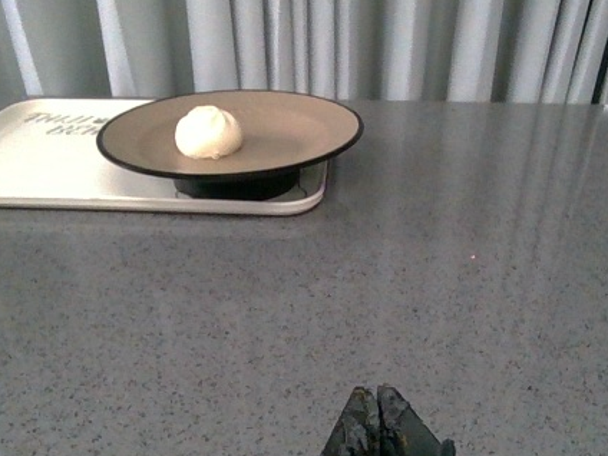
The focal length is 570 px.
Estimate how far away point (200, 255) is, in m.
0.410
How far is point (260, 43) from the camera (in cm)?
71.9
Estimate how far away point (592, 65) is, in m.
0.709
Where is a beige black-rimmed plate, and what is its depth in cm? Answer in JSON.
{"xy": [293, 131], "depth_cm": 54.7}
